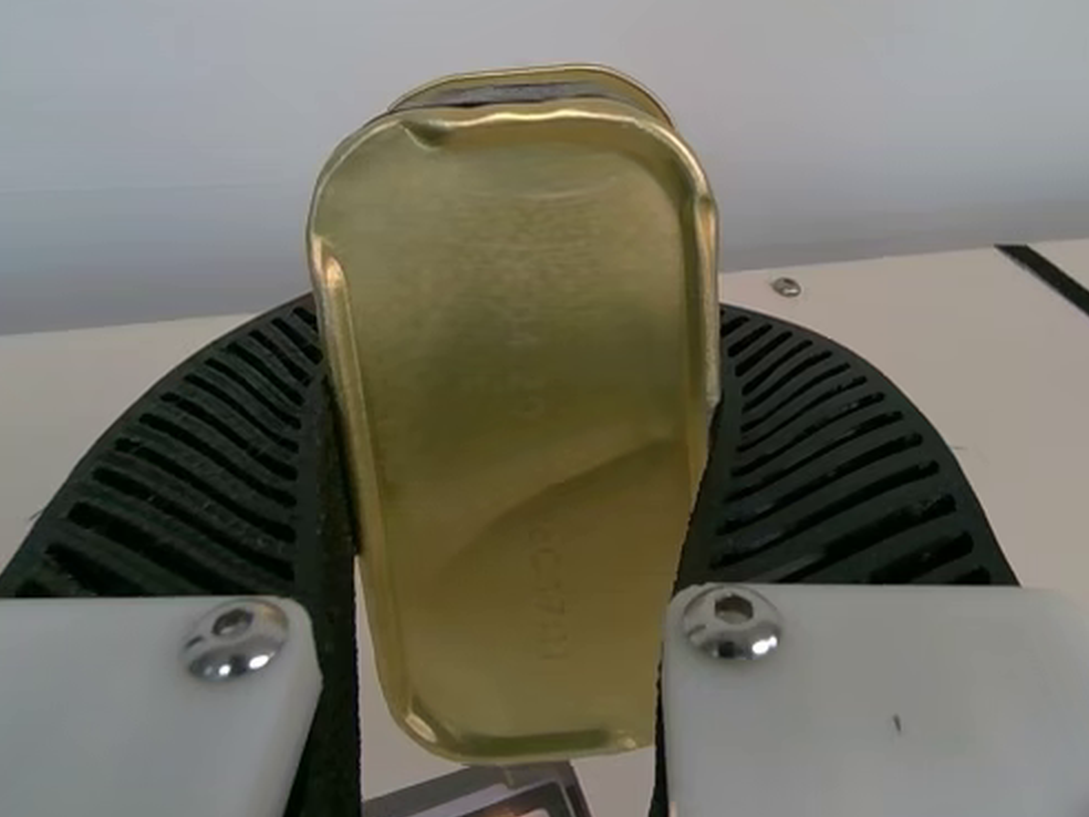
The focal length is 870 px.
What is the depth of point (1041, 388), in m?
0.396
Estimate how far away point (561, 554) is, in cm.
11.0
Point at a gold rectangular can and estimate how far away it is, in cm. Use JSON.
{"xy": [514, 229], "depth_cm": 9.9}
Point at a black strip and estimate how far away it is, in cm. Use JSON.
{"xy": [1025, 255], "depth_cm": 50.3}
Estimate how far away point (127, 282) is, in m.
0.361
